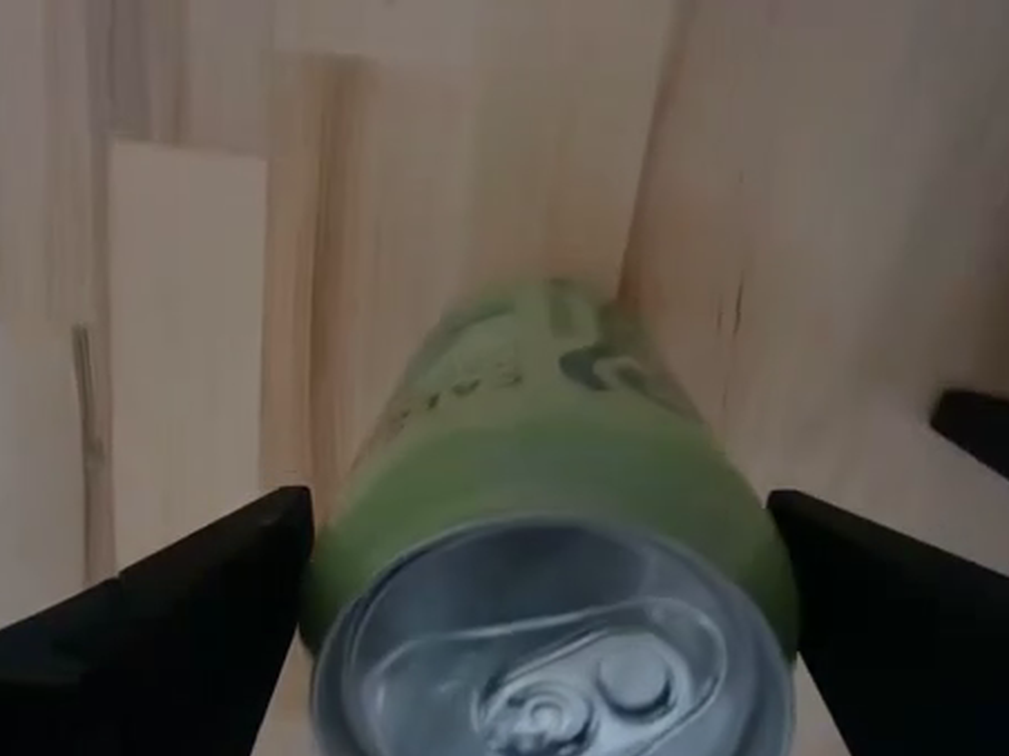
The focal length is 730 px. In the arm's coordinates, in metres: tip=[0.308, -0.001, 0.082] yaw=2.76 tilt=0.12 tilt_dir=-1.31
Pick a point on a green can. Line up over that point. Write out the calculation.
Green can: pixel (543, 462)
Where the gripper would land: (547, 525)
Offset right in the image: about -0.001 m
Offset up in the image: about 0.018 m
Image right, in the arm's axes = (cos(yaw), sin(yaw)) = (cos(2.76), sin(2.76)) = (-0.928, 0.372)
Image up, in the arm's axes = (-sin(yaw), cos(yaw)) = (-0.372, -0.928)
Move = offset right * image right + offset up * image up = -0.001 * (-0.928, 0.372) + 0.018 * (-0.372, -0.928) = (-0.006, -0.017) m
Target = tip + move = (0.308, -0.001) + (-0.006, -0.017) = (0.302, -0.018) m
Distance to move = sqrt((-0.006)^2 + (-0.017)^2) = 0.018 m
Lined up already (within 0.02 m)? 0.018 < 0.02, so yes
